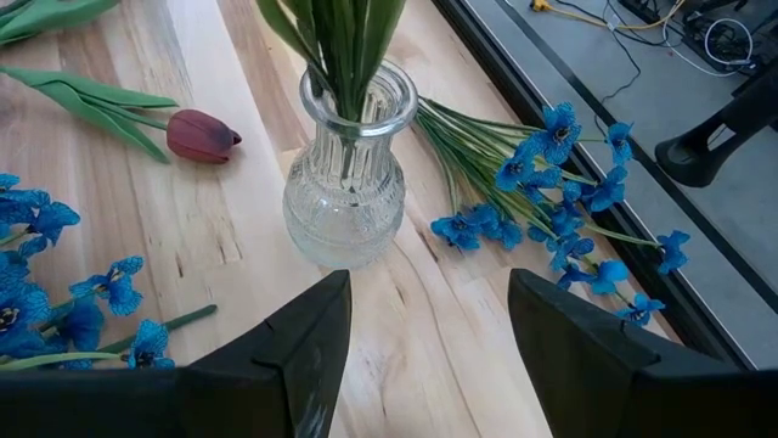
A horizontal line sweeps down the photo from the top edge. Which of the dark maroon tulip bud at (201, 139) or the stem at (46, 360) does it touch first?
The dark maroon tulip bud

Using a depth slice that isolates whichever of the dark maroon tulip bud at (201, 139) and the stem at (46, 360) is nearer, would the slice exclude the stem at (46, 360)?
No

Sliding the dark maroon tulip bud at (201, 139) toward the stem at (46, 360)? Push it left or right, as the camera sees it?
Left

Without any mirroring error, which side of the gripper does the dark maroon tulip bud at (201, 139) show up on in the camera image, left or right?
Left

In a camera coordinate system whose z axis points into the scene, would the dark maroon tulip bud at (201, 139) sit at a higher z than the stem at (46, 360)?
Yes

